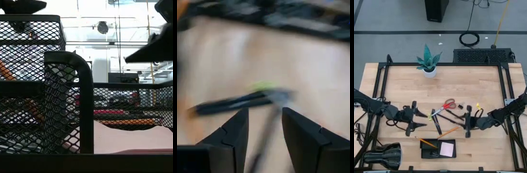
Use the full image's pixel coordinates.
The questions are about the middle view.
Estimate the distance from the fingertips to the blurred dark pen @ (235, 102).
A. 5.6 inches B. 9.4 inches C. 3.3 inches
A.
